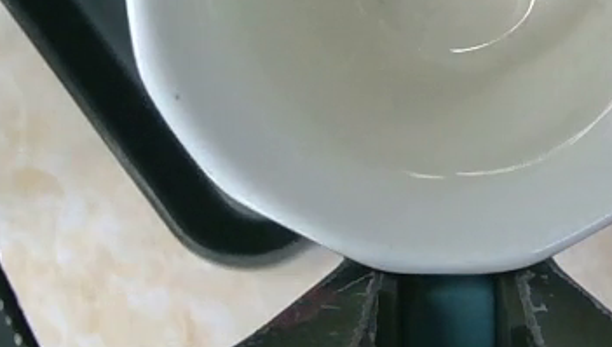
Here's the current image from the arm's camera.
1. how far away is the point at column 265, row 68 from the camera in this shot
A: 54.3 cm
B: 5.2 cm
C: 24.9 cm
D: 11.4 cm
D: 11.4 cm
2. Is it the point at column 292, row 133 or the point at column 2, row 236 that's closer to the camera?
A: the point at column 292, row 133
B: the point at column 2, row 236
A: the point at column 292, row 133
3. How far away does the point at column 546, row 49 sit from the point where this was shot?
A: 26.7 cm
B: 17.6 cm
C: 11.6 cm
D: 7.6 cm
C: 11.6 cm
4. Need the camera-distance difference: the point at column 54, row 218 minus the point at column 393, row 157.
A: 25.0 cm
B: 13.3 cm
A: 25.0 cm
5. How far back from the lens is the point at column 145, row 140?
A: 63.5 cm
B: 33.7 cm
B: 33.7 cm
